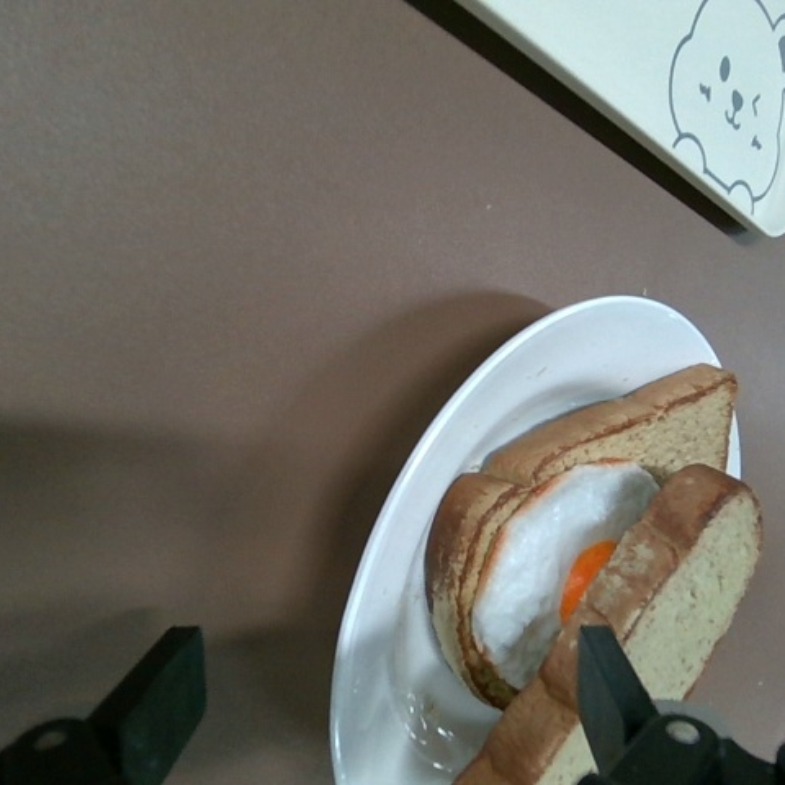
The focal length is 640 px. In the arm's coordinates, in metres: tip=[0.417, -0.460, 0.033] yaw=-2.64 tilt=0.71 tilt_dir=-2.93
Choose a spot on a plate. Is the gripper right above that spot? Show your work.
Plate: at (394, 589)
Going straight down, the gripper lands at: (369, 621)
Gap right in the picture ≈ 0.012 m
Gap up in the picture ≈ 0.004 m
Picture right, in the arm's axes = (cos(yaw), sin(yaw)) = (cos(-2.64), sin(-2.64)) = (-0.877, -0.481)
Picture up, in the arm's axes = (-sin(yaw), cos(yaw)) = (0.481, -0.877)
Move = gap right · picture right + gap up · picture up = 0.012 · (-0.877, -0.481) + 0.004 · (0.481, -0.877) = (-0.009, -0.009) m
Goal = tip + move = (0.417, -0.460) + (-0.009, -0.009) = (0.408, -0.469) m
Length of the move = √((-0.009)² + (-0.009)²) = 0.013 m
Lined up (within 0.02 m)? 0.013 < 0.02, so yes
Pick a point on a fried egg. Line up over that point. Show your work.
Fried egg: at (558, 565)
Going straight down, the gripper lands at: (369, 621)
Gap right in the picture ≈ 0.070 m
Gap up in the picture ≈ -0.007 m (measured in the arm's xy plane; from this camera angle, the point appears above the landing spot)
Picture right, in the arm's axes = (cos(yaw), sin(yaw)) = (cos(-2.64), sin(-2.64)) = (-0.877, -0.481)
Picture up, in the arm's axes = (-sin(yaw), cos(yaw)) = (0.481, -0.877)
Move = gap right · picture right + gap up · picture up = 0.070 · (-0.877, -0.481) + (-0.007) · (0.481, -0.877) = (-0.065, -0.028) m
Goal = tip + move = (0.417, -0.460) + (-0.065, -0.028) = (0.352, -0.488) m
Length of the move = √((-0.065)² + (-0.028)²) = 0.071 m
Already lined up (within 0.02 m)? 0.071 ≥ 0.02, so no
